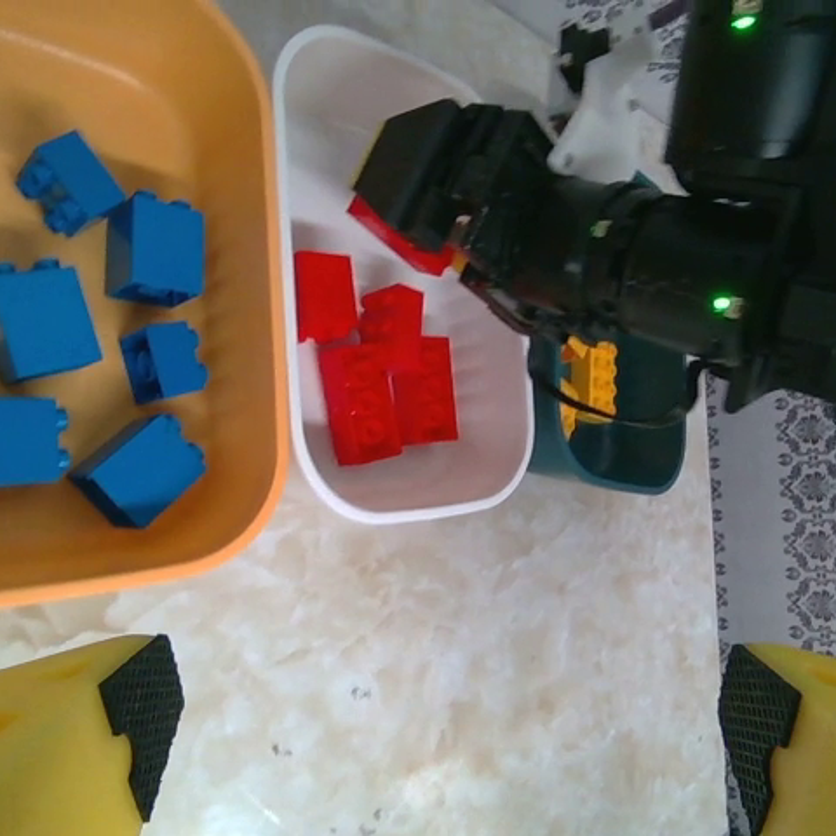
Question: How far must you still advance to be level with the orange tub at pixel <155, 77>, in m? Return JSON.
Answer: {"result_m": 0.286}

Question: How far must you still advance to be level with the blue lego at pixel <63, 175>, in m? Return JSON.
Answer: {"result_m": 0.217}

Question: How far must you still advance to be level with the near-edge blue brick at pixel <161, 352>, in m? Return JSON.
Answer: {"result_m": 0.205}

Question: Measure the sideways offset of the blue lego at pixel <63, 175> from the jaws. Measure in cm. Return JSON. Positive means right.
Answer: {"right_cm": -15.5}

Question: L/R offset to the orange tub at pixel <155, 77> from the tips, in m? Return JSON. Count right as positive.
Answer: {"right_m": -0.138}

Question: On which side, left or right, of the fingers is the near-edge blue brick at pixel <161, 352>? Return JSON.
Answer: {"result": "left"}

